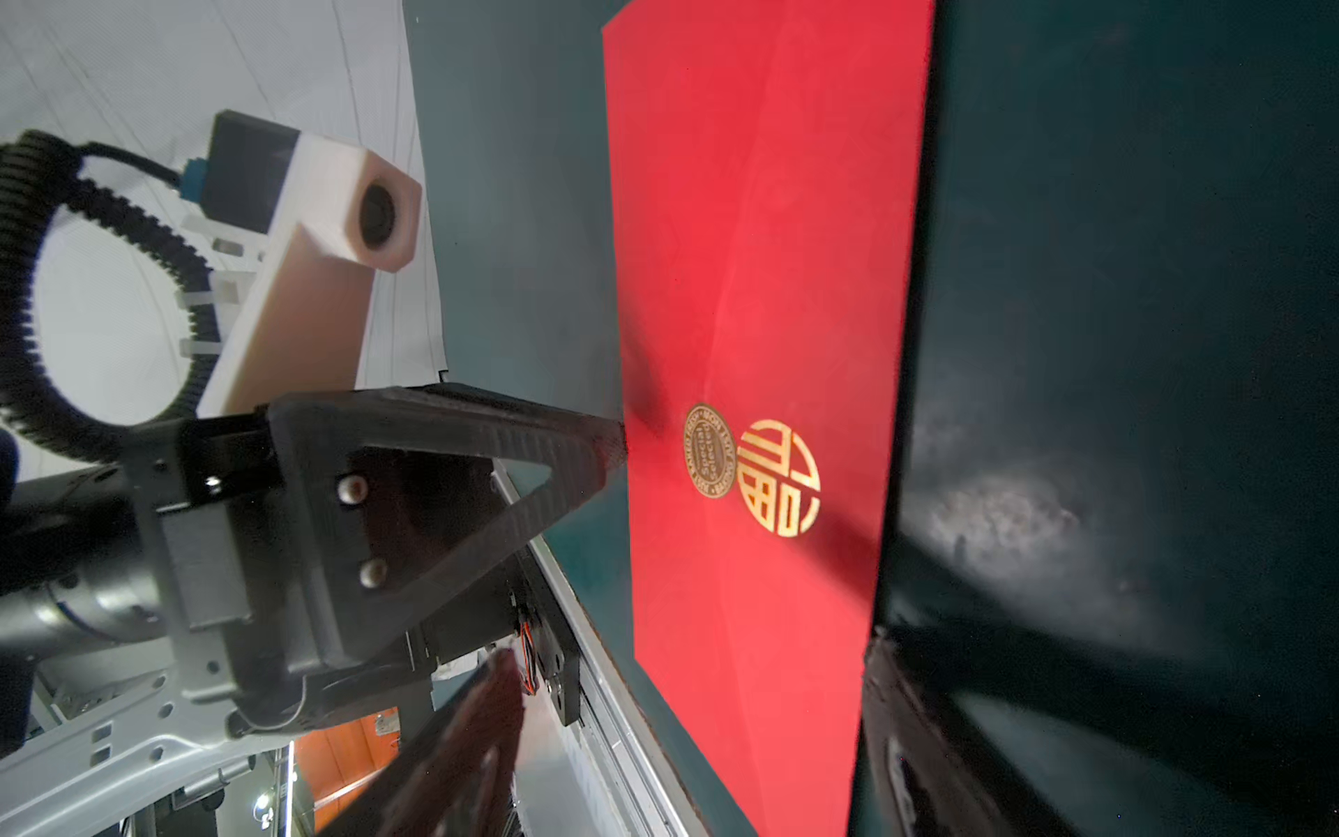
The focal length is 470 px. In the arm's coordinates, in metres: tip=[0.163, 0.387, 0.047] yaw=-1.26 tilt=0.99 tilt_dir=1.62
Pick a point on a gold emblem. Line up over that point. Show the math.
Gold emblem: pixel (778, 486)
Spot straight below the gripper: (798, 617)
Offset right in the picture ~ -0.007 m
Offset up in the picture ~ 0.030 m
Picture right, in the arm's axes = (cos(yaw), sin(yaw)) = (cos(-1.26), sin(-1.26)) = (0.306, -0.952)
Picture up, in the arm's axes = (-sin(yaw), cos(yaw)) = (0.952, 0.306)
Move = offset right * picture right + offset up * picture up = -0.007 * (0.306, -0.952) + 0.030 * (0.952, 0.306) = (0.026, 0.016) m
New position = tip + move = (0.163, 0.387) + (0.026, 0.016) = (0.189, 0.403) m
Length of the move = sqrt(0.026**2 + 0.016**2) = 0.031 m
Already lined up (within 0.02 m)? 0.031 >= 0.02, so no
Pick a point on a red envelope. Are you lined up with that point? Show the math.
Red envelope: pixel (764, 97)
Spot straight below the gripper: (798, 617)
Offset right in the picture ~ -0.015 m
Offset up in the picture ~ 0.108 m
Picture right, in the arm's axes = (cos(yaw), sin(yaw)) = (cos(-1.26), sin(-1.26)) = (0.306, -0.952)
Picture up, in the arm's axes = (-sin(yaw), cos(yaw)) = (0.952, 0.306)
Move = offset right * picture right + offset up * picture up = -0.015 * (0.306, -0.952) + 0.108 * (0.952, 0.306) = (0.098, 0.047) m
New position = tip + move = (0.163, 0.387) + (0.098, 0.047) = (0.261, 0.434) m
Length of the move = sqrt(0.098**2 + 0.047**2) = 0.109 m
Lined up (within 0.02 m)? 0.109 >= 0.02, so no
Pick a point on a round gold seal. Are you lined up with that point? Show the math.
Round gold seal: pixel (708, 443)
Spot straight below the gripper: (798, 617)
Offset right in the picture ~ -0.034 m
Offset up in the picture ~ 0.033 m
Picture right, in the arm's axes = (cos(yaw), sin(yaw)) = (cos(-1.26), sin(-1.26)) = (0.306, -0.952)
Picture up, in the arm's axes = (-sin(yaw), cos(yaw)) = (0.952, 0.306)
Move = offset right * picture right + offset up * picture up = -0.034 * (0.306, -0.952) + 0.033 * (0.952, 0.306) = (0.021, 0.042) m
New position = tip + move = (0.163, 0.387) + (0.021, 0.042) = (0.184, 0.429) m
Length of the move = sqrt(0.021**2 + 0.042**2) = 0.047 m
Lined up (within 0.02 m)? 0.047 >= 0.02, so no
